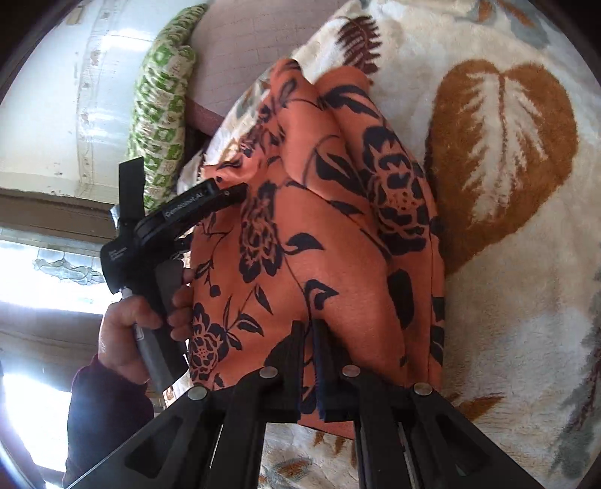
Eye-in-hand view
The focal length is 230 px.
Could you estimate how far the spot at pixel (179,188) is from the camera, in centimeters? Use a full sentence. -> From the lens, the spot at pixel (179,188) is about 47.9 centimeters away.
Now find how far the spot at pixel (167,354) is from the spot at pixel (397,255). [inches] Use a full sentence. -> In the real scene, the spot at pixel (397,255) and the spot at pixel (167,354) are separated by 7.7 inches, point to point.
